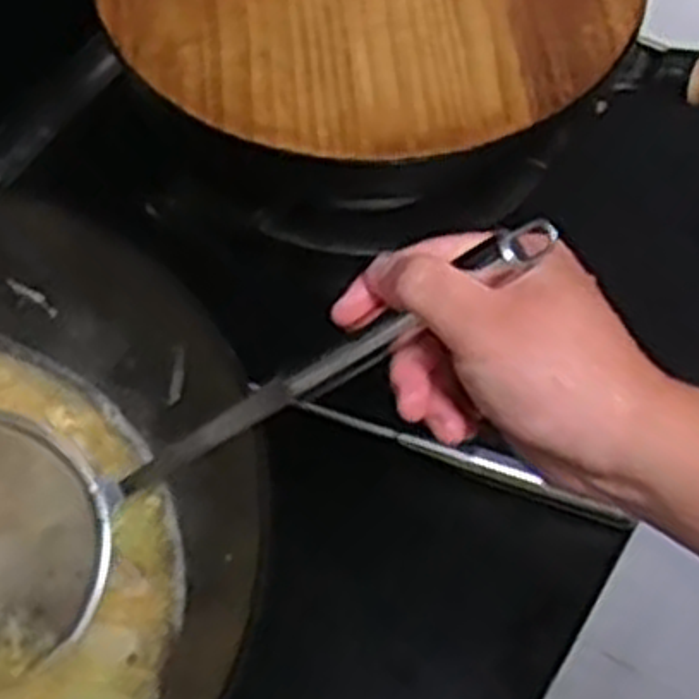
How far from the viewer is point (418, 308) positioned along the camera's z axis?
41.8 centimetres

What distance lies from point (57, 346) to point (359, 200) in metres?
0.23

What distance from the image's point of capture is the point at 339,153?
2.010 feet

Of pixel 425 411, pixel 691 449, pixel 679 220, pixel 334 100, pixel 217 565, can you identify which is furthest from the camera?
pixel 679 220

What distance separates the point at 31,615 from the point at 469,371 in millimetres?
229

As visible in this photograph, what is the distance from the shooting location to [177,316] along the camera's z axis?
1.739ft

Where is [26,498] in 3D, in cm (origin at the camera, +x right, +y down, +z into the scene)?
(-14.7, 6.8, 53.1)

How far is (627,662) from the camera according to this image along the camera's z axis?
1.43 meters

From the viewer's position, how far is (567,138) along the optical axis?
0.81 m

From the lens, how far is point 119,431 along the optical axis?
0.56m

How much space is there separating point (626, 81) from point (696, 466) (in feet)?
1.14

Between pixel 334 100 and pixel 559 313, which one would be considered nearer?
pixel 559 313

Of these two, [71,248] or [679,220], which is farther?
[679,220]

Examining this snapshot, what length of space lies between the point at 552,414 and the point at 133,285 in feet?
0.71

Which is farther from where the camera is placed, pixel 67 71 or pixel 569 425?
pixel 67 71

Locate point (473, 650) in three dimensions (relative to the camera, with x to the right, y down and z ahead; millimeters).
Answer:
(66, 160, 632)

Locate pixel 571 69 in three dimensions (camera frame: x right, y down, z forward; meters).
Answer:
(0.118, -0.149, 0.652)

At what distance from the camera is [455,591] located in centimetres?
64.4

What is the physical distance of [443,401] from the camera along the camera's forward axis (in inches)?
17.32

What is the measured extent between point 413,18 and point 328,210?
125 millimetres

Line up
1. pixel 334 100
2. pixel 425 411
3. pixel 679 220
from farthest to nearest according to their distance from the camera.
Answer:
pixel 679 220, pixel 334 100, pixel 425 411

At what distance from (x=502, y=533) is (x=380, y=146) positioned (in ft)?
0.72

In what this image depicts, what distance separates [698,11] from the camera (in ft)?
3.41
